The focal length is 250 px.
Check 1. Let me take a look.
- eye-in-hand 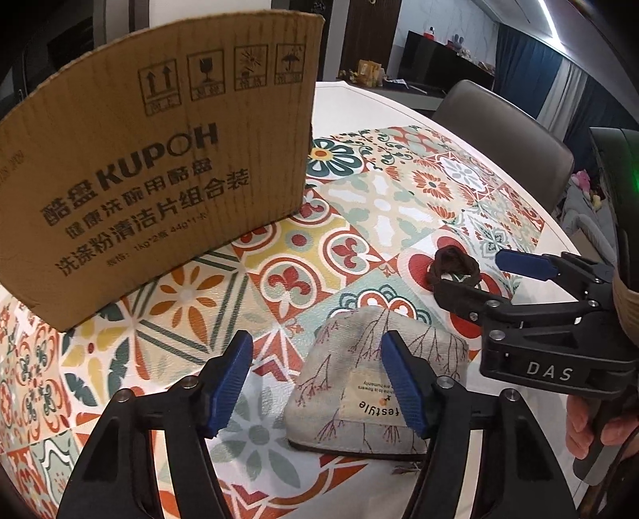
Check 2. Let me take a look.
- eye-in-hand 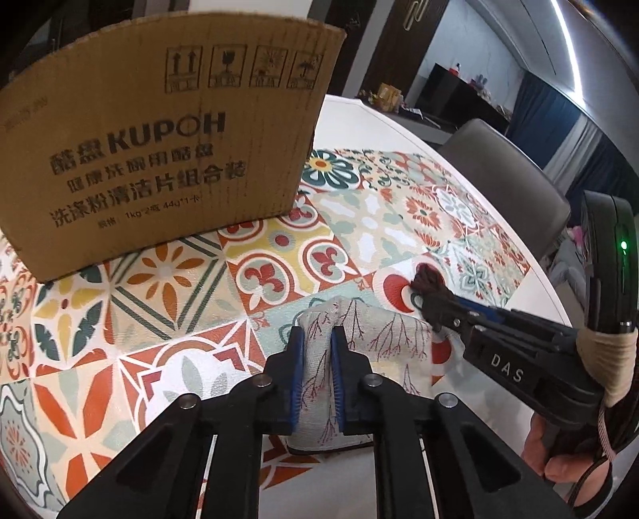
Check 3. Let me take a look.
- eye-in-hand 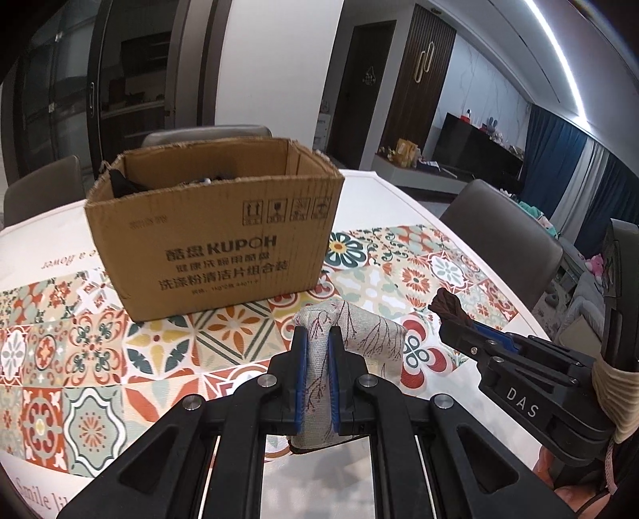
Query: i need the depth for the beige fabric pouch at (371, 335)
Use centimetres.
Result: Around 13.3 centimetres.
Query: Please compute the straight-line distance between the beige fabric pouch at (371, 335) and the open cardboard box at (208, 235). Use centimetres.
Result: About 15.0 centimetres apart.
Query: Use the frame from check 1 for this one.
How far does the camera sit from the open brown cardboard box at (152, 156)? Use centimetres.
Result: Maybe 8.7 centimetres.
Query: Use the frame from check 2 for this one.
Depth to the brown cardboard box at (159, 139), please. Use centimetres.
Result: Maybe 9.3 centimetres.
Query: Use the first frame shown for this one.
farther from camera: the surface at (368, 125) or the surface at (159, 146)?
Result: The surface at (368, 125), by depth.
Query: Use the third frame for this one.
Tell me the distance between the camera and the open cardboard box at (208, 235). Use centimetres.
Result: 19.0 centimetres from the camera.
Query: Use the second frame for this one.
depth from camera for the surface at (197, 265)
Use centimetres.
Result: The surface at (197, 265) sits about 15.5 centimetres away.
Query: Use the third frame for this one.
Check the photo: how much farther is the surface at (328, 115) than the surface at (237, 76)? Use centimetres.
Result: Looks like 216.9 centimetres.
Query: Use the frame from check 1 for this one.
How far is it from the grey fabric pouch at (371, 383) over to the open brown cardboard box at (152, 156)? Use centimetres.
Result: Close to 15.8 centimetres.
